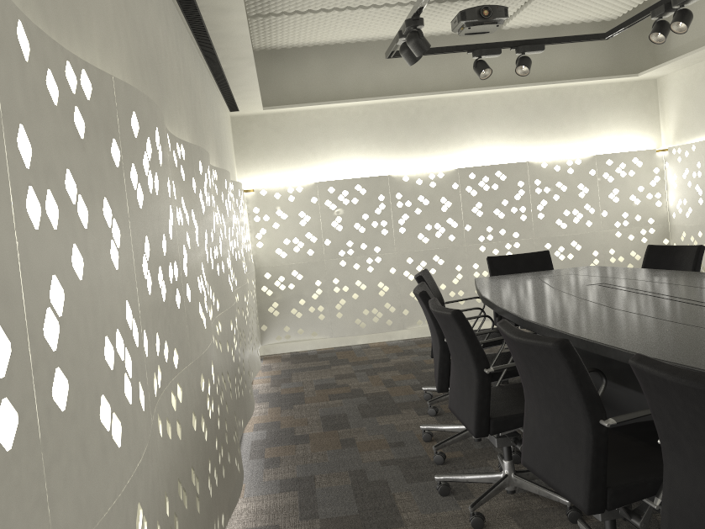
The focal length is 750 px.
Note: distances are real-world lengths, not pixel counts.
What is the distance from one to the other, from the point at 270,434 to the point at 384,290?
2634mm

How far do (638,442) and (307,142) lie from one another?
4565 mm

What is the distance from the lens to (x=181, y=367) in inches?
74.8

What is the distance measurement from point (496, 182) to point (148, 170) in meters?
5.00

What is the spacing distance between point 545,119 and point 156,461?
18.6ft

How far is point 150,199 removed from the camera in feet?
5.21

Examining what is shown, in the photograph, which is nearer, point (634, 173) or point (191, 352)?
point (191, 352)

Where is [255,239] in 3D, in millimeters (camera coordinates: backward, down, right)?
(-6124, -208, -804)

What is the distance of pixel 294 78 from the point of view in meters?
6.22

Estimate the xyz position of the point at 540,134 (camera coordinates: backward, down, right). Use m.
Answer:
(-6.45, -1.13, 1.63)

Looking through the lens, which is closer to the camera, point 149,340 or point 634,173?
point 149,340

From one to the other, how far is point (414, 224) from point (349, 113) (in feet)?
3.56

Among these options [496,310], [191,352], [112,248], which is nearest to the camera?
[112,248]

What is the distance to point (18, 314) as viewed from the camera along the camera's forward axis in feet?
2.53

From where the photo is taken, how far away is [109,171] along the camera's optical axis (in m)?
1.28

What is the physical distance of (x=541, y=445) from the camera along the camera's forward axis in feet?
6.90

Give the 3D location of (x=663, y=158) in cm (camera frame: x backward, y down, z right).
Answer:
(-641, -91, 266)

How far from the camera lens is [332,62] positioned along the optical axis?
6244mm

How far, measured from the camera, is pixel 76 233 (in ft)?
3.38

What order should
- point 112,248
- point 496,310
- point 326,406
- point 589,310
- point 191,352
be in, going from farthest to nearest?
point 326,406 → point 496,310 → point 589,310 → point 191,352 → point 112,248

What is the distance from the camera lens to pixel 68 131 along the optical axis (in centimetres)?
107

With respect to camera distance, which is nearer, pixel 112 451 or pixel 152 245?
pixel 112 451

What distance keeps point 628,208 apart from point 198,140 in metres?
4.31
